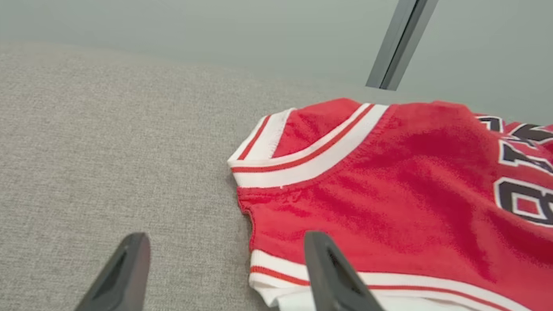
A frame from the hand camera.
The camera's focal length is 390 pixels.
[request] Along the camera's viewing axis, how much farther is pixel x=113, y=20 than pixel x=36, y=295?
A) 52.0cm
B) 27.6cm
[reply] A) 52.0cm
[request] is pixel x=62, y=127 behind pixel x=389, y=221 depth-wise
A) Yes
B) No
[reply] A) Yes
[request] Pixel x=233, y=100 or pixel x=459, y=33: which one is farther away from the camera?
A) pixel x=233, y=100
B) pixel x=459, y=33
[reply] B) pixel x=459, y=33
[request] How far do you reckon pixel x=62, y=127 is from pixel x=113, y=20?
A) 48.2cm
B) 308.5cm
C) 166.2cm
D) 89.5cm
[reply] A) 48.2cm
[request] Estimate the distance from the camera to pixel x=357, y=73.
A) 76.5cm
B) 22.4cm
C) 141.3cm
D) 41.4cm
[reply] A) 76.5cm
